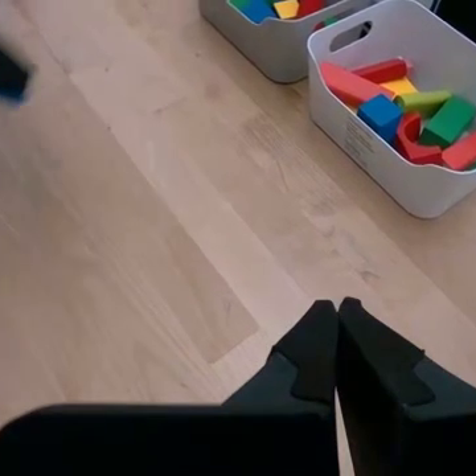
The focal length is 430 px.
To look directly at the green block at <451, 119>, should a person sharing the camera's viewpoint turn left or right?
right
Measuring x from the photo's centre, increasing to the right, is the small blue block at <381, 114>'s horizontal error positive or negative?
positive
